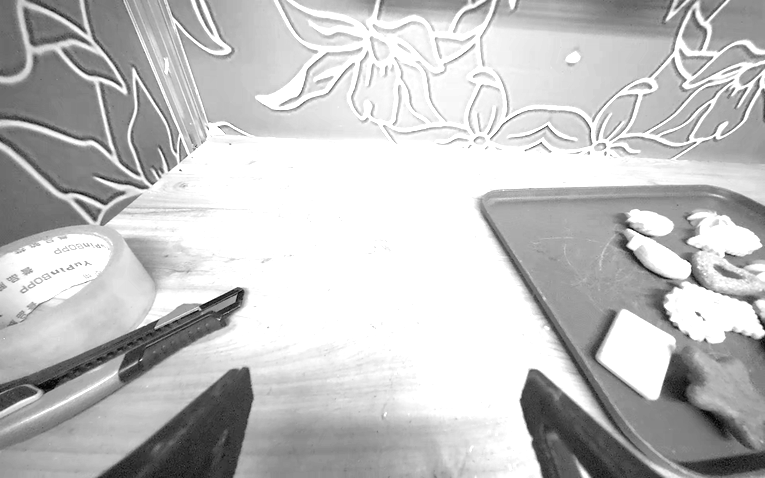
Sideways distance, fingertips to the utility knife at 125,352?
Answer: Maybe 166 mm to the left.
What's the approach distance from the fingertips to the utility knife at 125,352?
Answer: Estimated 56 mm.
